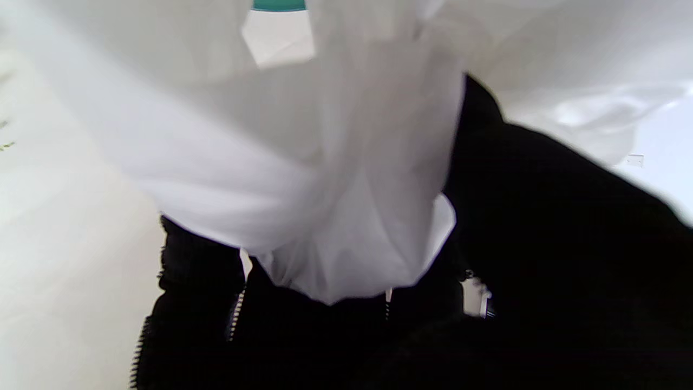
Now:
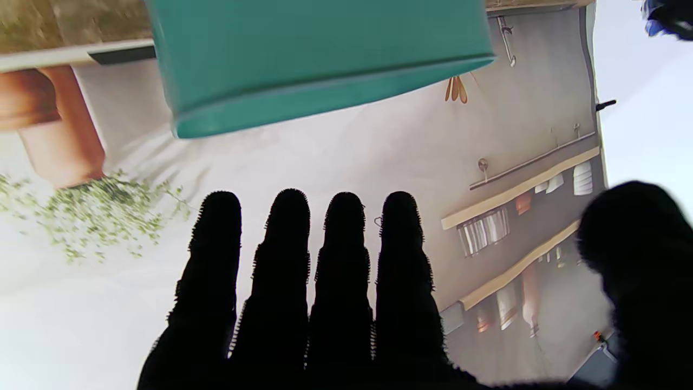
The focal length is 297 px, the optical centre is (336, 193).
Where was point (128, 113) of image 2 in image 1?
out of view
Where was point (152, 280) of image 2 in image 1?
out of view
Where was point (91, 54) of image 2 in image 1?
out of view
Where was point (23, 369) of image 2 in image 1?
out of view
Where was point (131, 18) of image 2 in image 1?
out of view
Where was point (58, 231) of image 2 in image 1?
out of view
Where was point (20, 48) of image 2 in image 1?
out of view
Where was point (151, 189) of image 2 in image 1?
out of view
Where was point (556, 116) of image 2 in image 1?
hidden
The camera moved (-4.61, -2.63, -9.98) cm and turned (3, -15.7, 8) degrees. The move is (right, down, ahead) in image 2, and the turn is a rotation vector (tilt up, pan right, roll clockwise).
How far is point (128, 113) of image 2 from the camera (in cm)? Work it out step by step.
In image 1: out of view, so can't triangulate
Depth by eye ≈ 42.4 cm
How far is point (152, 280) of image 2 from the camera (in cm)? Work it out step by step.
In image 1: out of view, so can't triangulate
Depth by eye ≈ 46.0 cm
